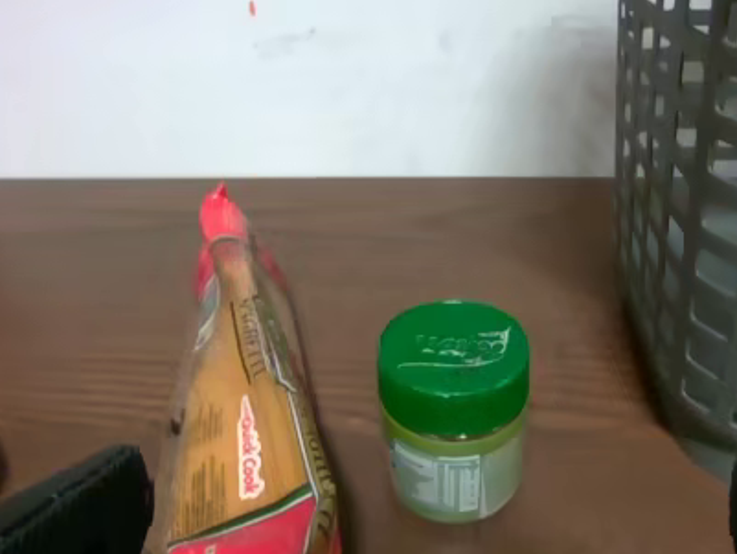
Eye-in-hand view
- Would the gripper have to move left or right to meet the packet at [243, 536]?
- Confirmed: left.
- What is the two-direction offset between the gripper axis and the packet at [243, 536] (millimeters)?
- The sideways and vertical offset from the gripper's axis to the packet at [243, 536] is 73 mm to the left and 119 mm down.
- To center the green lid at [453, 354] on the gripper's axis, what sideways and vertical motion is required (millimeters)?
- The gripper should go 7 mm to the right and 69 mm down.
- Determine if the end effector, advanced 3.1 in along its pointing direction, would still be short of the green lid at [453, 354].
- yes
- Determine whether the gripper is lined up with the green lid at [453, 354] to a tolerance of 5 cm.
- no
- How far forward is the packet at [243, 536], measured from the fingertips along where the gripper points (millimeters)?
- Approximately 88 mm.
